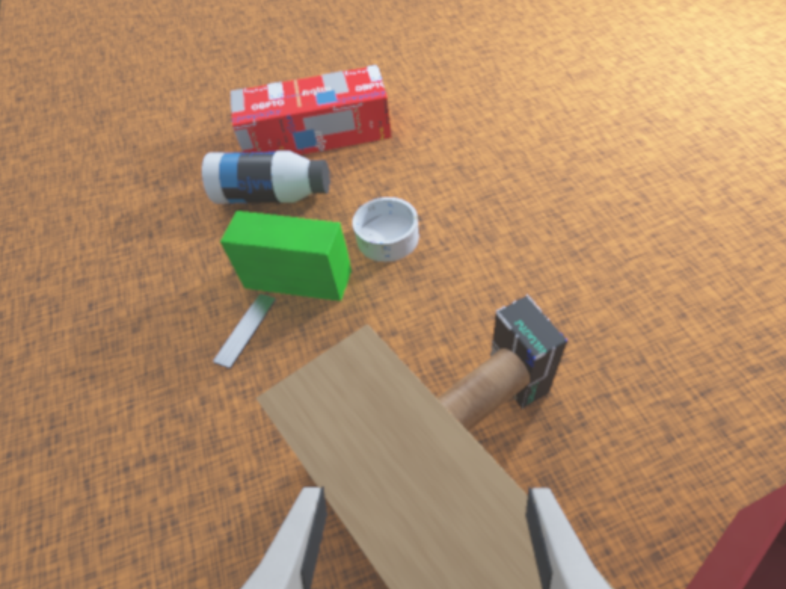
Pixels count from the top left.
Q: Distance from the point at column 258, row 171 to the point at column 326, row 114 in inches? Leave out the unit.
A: 3.8
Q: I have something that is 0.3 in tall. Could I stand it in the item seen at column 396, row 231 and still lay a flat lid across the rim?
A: Yep.
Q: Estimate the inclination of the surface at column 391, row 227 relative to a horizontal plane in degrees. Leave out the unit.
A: 0
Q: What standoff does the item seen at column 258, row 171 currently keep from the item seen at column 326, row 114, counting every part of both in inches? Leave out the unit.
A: 1.0
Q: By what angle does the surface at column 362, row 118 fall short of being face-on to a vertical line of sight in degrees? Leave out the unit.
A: 90
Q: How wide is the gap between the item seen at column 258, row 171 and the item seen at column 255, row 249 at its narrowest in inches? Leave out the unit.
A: 2.3
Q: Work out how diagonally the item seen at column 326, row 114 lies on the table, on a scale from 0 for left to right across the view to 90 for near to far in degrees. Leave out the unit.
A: 11
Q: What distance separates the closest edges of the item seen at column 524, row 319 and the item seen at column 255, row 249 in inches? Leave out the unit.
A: 5.2
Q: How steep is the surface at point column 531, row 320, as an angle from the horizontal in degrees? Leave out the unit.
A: 0
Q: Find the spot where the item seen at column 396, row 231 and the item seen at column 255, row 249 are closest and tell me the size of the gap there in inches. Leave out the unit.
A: 0.8
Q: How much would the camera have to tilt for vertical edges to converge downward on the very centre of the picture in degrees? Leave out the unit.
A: 39
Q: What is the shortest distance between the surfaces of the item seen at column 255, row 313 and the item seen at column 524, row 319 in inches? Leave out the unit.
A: 7.2
